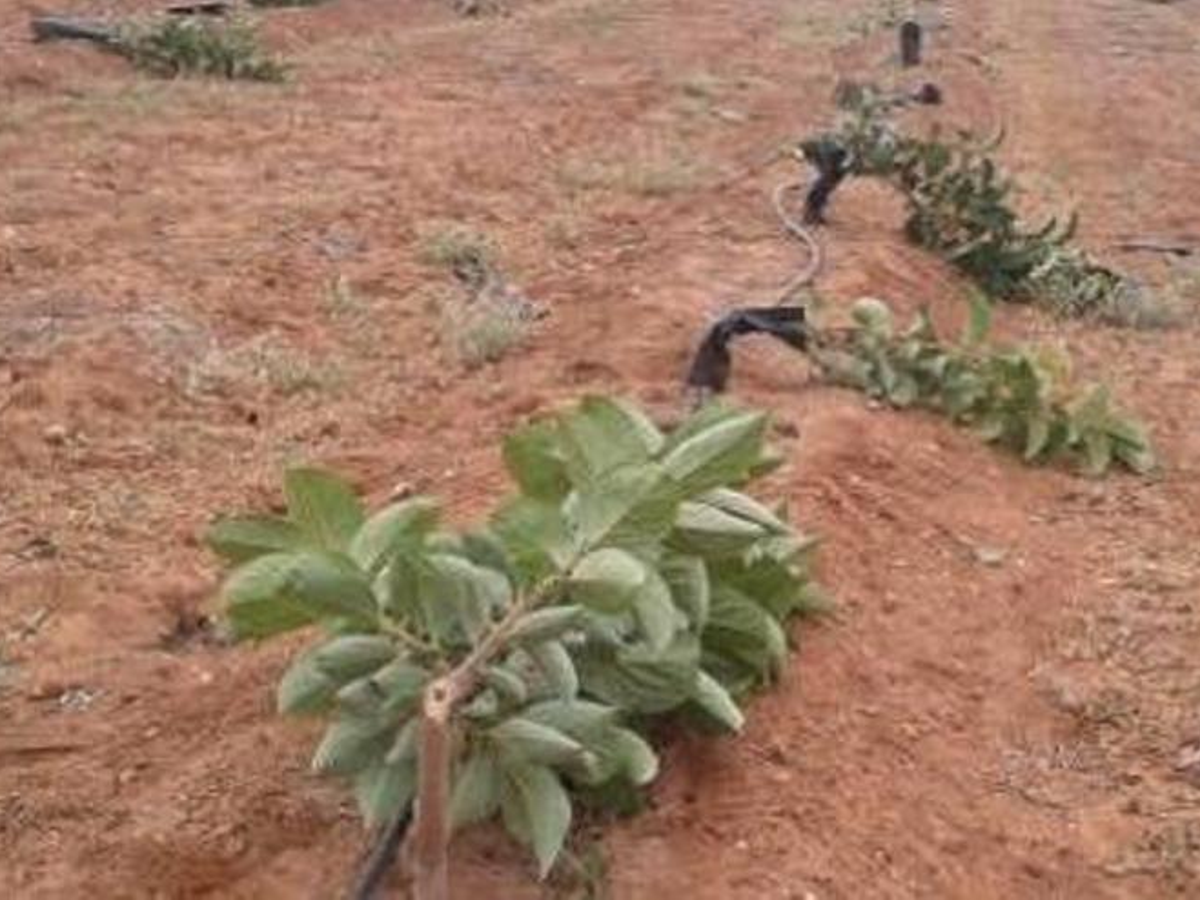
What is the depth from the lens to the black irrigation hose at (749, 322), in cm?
574.2
